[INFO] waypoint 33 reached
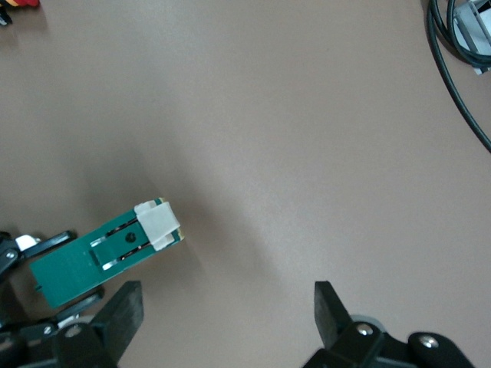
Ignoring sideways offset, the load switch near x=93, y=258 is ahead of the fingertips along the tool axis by 8cm.
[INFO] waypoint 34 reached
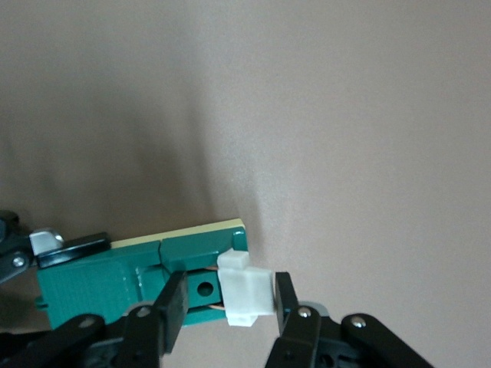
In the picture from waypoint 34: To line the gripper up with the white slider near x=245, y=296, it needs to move 1cm right.
